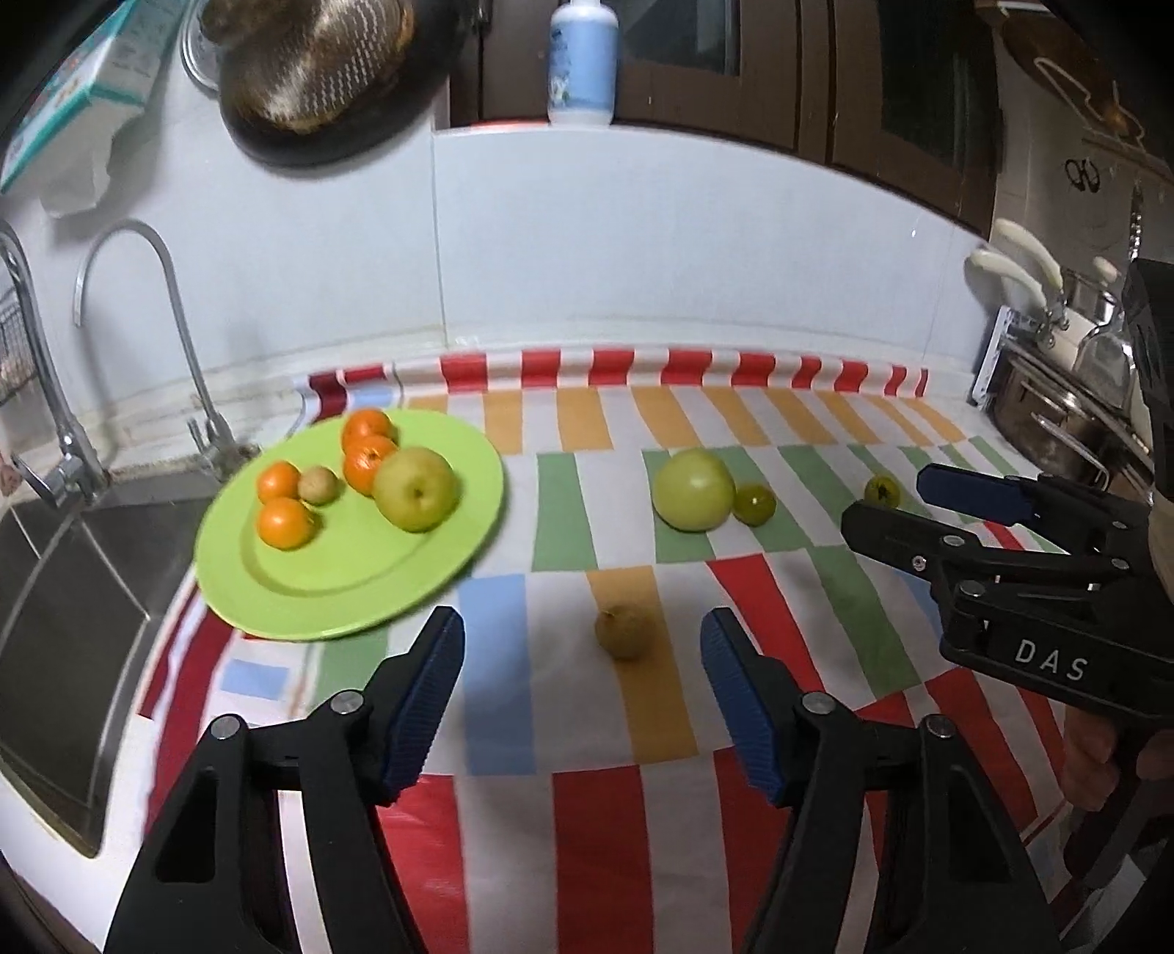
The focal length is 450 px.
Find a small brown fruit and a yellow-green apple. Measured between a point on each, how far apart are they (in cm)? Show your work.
Small brown fruit: pixel (624, 630), depth ≈ 19.3 cm
Yellow-green apple: pixel (414, 487), depth ≈ 23.8 cm
Difference in the image plane ≈ 12.9 cm
Depth difference = 23.8 - 19.3 = 4.5 cm
Distance = √(difference in the image plane² + depth difference²) = √(12.9² + 4.5²) = 13.7 cm
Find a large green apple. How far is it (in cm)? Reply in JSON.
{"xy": [694, 489], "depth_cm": 24.7}
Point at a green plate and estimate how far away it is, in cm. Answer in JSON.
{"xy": [344, 587], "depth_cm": 22.2}
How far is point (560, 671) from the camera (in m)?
0.20
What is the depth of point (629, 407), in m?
0.39
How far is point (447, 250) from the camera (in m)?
0.34
